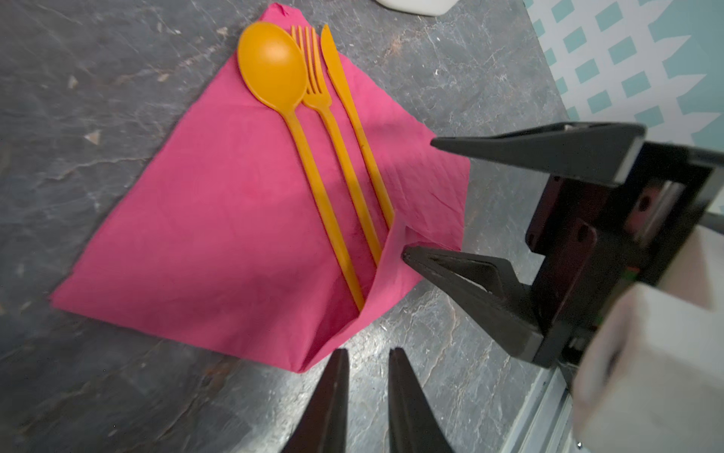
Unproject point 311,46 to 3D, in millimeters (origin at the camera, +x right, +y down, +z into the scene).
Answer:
(-40, -114, 179)

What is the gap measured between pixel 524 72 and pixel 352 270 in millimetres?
444

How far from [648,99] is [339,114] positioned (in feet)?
1.914

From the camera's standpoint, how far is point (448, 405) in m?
0.183

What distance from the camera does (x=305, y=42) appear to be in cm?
17.5

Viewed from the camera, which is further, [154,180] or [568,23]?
[568,23]

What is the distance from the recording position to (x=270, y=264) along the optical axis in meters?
0.136

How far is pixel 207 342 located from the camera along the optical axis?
0.378 feet

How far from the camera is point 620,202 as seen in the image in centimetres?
11.1

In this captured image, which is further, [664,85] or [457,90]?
[664,85]

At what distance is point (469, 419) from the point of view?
190mm

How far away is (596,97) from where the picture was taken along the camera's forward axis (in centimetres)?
48.6

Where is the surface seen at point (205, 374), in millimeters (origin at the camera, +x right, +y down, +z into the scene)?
(-73, 66, 114)

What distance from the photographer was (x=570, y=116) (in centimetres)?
52.6

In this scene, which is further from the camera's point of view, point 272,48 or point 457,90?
point 457,90

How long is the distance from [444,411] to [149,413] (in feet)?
0.564

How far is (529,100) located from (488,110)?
5.47 inches

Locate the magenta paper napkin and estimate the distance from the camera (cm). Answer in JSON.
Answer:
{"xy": [218, 219], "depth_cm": 12.8}
